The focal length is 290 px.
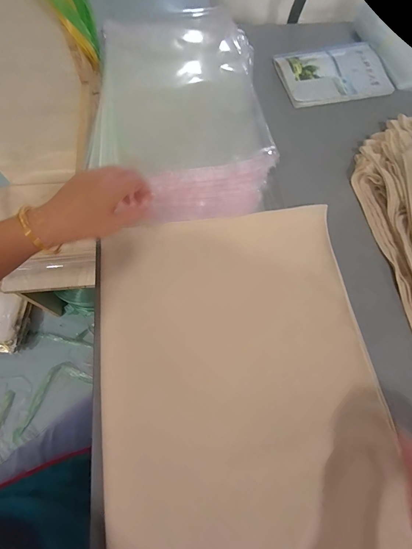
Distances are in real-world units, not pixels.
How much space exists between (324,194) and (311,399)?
359 mm

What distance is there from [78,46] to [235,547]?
0.77m

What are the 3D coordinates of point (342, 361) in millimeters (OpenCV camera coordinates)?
(179, 113, 374)

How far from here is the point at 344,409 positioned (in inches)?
13.82

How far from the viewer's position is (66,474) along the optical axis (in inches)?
16.42

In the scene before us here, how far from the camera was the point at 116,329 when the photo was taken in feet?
1.24

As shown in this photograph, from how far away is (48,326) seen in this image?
1052 mm

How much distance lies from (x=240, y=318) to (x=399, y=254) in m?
0.26

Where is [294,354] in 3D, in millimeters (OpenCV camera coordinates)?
(120, 109, 389)

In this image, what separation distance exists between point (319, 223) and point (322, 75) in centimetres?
34.5

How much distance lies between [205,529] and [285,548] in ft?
0.29

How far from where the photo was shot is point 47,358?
1.02m

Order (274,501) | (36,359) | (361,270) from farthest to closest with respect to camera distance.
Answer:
1. (36,359)
2. (361,270)
3. (274,501)

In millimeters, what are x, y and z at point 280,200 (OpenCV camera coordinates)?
(131, -130, 500)

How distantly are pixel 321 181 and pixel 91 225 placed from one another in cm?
41.4

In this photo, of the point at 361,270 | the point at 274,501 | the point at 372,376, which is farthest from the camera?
the point at 361,270

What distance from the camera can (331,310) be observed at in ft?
1.33

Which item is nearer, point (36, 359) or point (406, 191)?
point (406, 191)

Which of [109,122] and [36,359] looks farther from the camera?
[36,359]

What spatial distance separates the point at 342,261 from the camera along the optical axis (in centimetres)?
52.8

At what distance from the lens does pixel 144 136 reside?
1.674 ft

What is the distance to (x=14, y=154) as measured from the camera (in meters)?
0.77

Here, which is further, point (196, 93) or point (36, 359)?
point (36, 359)
